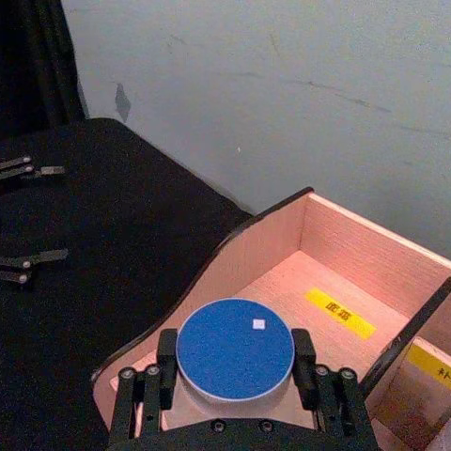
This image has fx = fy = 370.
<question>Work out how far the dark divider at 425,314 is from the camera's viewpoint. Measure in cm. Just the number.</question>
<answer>18.7</answer>
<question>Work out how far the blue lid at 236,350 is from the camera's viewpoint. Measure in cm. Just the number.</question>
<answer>14.3</answer>
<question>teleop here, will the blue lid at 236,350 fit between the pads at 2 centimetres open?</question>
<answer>Nope</answer>
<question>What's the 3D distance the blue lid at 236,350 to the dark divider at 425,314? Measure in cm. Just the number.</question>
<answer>10.8</answer>
